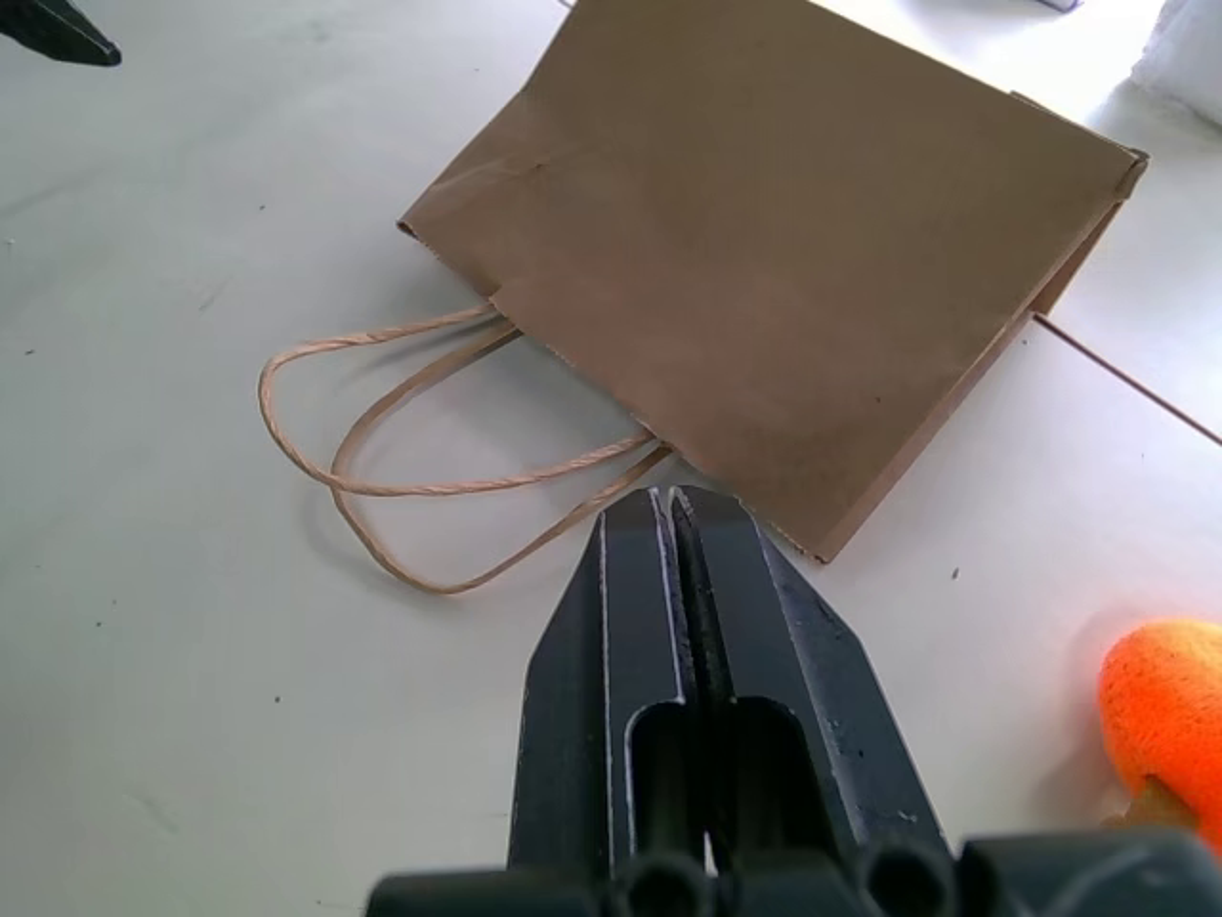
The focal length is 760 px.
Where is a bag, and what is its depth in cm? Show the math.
Location: (802, 247)
Opposite edges: (618, 400), (896, 42)
Apparent size = √((896 − 618)² + (400 − 42)²) = 453 px
Physical size ≈ 14.5 cm
Distance = focal length × physical size ÷ apparent size = 760 × 14.5 ÷ 453 = 24.3 cm
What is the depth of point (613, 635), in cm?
6.8
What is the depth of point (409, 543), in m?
0.23
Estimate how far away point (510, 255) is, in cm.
27.4
